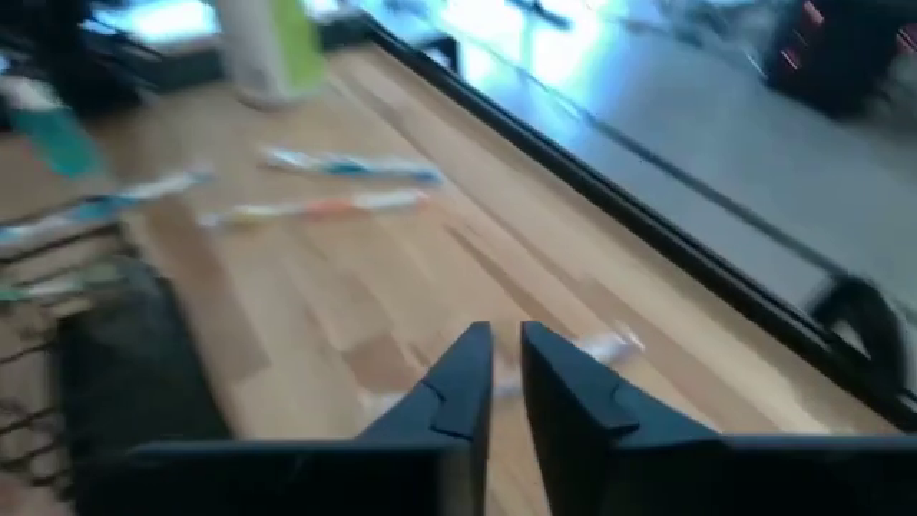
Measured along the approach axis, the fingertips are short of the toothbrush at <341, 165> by 388mm.
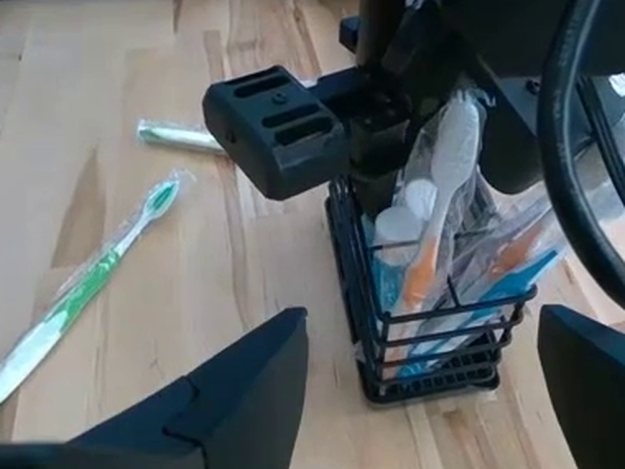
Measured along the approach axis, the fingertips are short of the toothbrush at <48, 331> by 175mm.
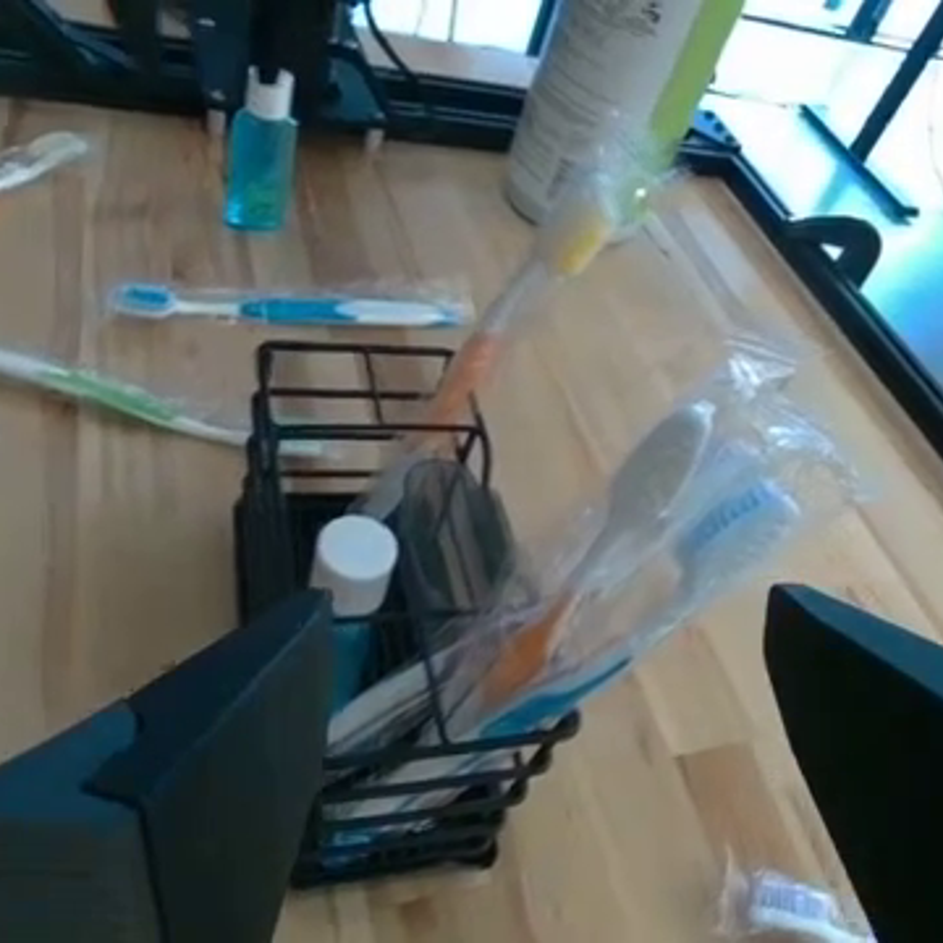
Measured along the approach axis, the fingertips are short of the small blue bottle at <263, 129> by 393mm.
